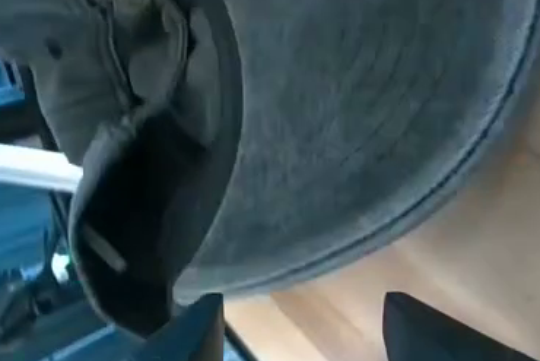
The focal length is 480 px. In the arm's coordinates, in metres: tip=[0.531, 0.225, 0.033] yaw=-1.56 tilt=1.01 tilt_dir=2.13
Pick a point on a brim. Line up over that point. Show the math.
Brim: pixel (388, 62)
Where the gripper would land: (411, 259)
Error right in the image ≈ -0.016 m
Error up in the image ≈ 0.047 m
Image right, in the arm's axes = (cos(yaw), sin(yaw)) = (cos(-1.56), sin(-1.56)) = (0.011, -1.000)
Image up, in the arm's axes = (-sin(yaw), cos(yaw)) = (1.000, 0.011)
Move = error right · image right + error up · image up = -0.016 · (0.011, -1.000) + 0.047 · (1.000, 0.011) = (0.047, 0.017) m
Target = tip + move = (0.531, 0.225) + (0.047, 0.017) = (0.578, 0.242) m
Length of the move = √(0.047² + 0.017²) = 0.050 m
Lined up before the move (within 0.02 m)? 0.050 ≥ 0.02, so no
